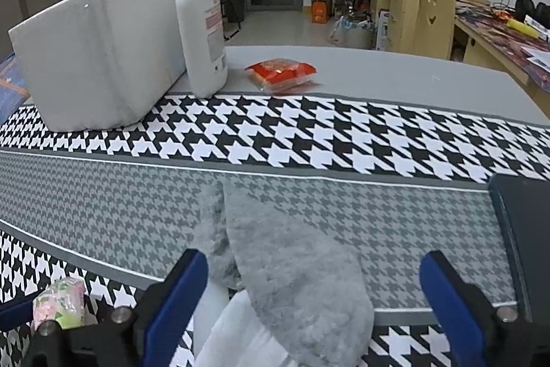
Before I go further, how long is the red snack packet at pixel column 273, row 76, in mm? 74
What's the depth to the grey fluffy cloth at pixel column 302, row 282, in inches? 6.2
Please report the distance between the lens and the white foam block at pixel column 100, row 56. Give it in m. 0.217
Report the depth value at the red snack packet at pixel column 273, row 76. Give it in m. 0.325
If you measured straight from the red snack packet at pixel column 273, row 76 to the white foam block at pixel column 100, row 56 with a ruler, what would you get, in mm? 193
